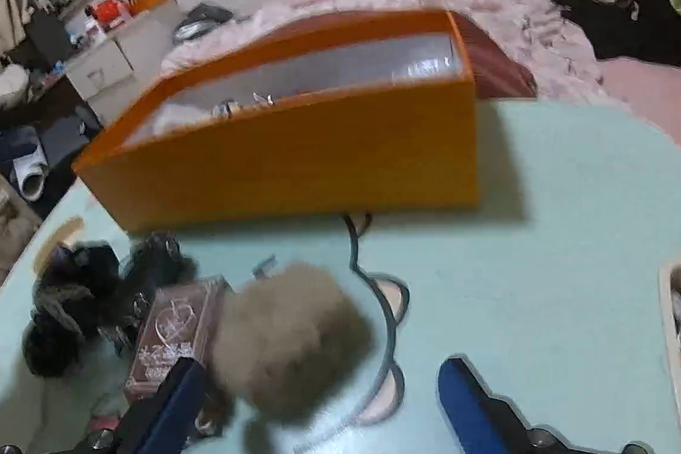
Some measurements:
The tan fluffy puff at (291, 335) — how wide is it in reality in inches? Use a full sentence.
Width-wise, the tan fluffy puff at (291, 335) comes in at 2.2 in.
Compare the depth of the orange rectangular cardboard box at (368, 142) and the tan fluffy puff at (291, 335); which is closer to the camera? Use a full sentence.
Between the orange rectangular cardboard box at (368, 142) and the tan fluffy puff at (291, 335), the one more in the foreground is the tan fluffy puff.
